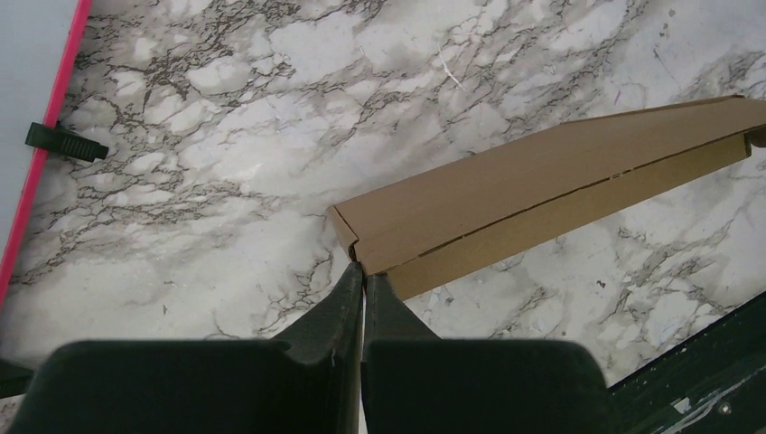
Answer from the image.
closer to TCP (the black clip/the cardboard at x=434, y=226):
the cardboard
